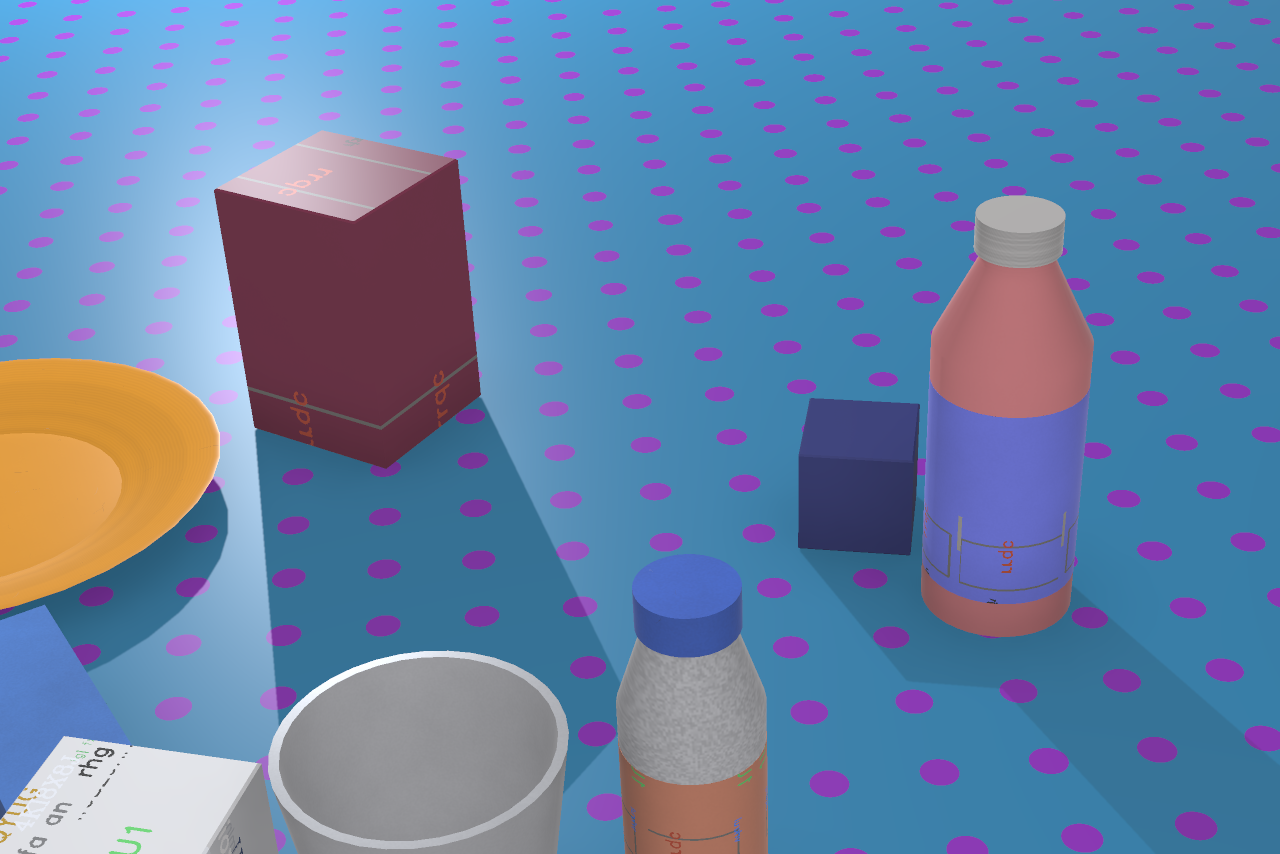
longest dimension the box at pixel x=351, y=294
Around 14.5 centimetres, longest side.
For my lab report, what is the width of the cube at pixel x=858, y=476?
Around 4.5 centimetres across.
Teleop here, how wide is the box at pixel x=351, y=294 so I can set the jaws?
roughly 10.1 centimetres
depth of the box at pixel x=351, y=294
78.5 centimetres from the camera.
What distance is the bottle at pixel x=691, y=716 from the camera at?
52.4 centimetres or so.
